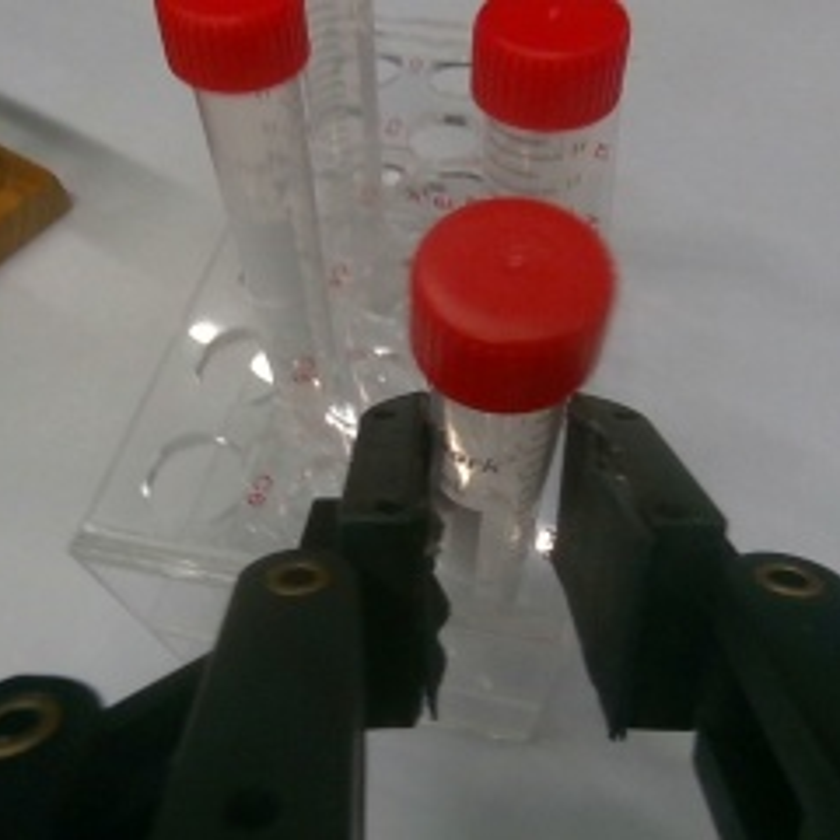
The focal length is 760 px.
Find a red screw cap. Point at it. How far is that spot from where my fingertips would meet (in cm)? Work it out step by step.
Where the fingertips would meet: at (482, 463), depth ~ 11.2 cm
Red screw cap: at (551, 43), depth ~ 9.7 cm
Ahead = object depth - fingertip depth = 9.7 - 11.2 = -1.5 cm
Right of the fingertips ~ 0.8 cm
Down from the fingertips ~ -5.4 cm
Straight-line distance = sqrt(ahead**2 + right**2 + down**2) = sqrt((-1.5)**2 + 0.8**2 + (-5.4)**2) = 5.7 cm
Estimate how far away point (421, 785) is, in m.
0.16
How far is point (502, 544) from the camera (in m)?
0.09
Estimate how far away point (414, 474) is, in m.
0.08
